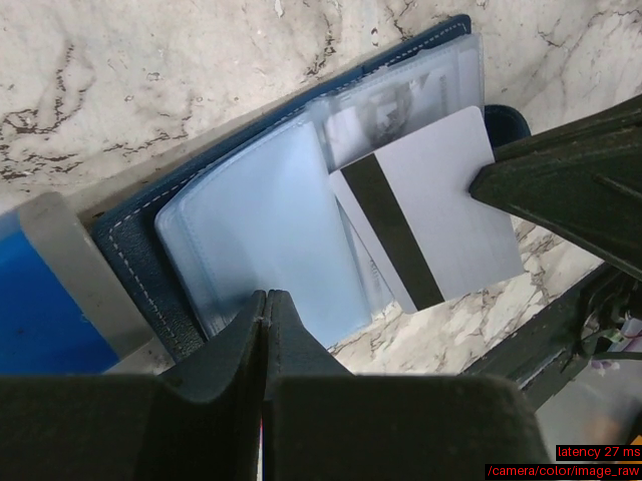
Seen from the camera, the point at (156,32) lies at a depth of 10.8 cm.
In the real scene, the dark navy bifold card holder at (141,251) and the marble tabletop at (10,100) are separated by 4.8 cm, point to point.
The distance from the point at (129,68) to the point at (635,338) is 61.7 cm.
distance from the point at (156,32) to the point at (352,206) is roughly 8.4 cm
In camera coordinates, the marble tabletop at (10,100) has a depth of 9.3 cm.
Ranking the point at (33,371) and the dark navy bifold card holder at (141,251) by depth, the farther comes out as the dark navy bifold card holder at (141,251).
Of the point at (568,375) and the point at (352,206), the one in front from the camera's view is the point at (352,206).
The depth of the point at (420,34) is 16.4 cm.
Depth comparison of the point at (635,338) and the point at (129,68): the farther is the point at (635,338).
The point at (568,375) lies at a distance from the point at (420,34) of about 38.8 cm.
